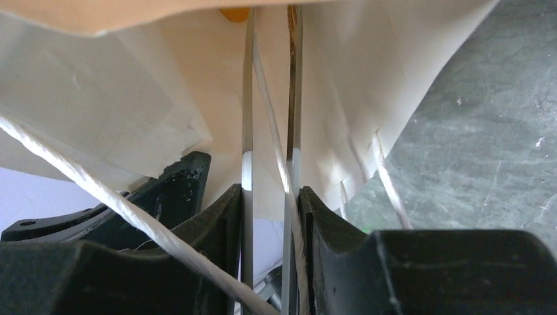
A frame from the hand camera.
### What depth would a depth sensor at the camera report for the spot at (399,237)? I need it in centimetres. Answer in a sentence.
The range from the camera to the spot at (399,237) is 3.4 centimeters.

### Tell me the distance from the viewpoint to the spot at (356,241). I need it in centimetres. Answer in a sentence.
Relative to the camera, the spot at (356,241) sits at a depth of 7.4 centimeters.

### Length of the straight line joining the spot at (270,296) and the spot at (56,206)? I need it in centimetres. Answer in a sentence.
The estimated distance from the spot at (56,206) to the spot at (270,296) is 36.8 centimeters.

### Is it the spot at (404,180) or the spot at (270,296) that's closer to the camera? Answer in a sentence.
Between the spot at (404,180) and the spot at (270,296), the one more in the foreground is the spot at (404,180).

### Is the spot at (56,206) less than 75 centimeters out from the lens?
Yes

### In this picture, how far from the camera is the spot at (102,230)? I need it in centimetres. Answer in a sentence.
From where the picture was taken, the spot at (102,230) is about 15.8 centimeters away.

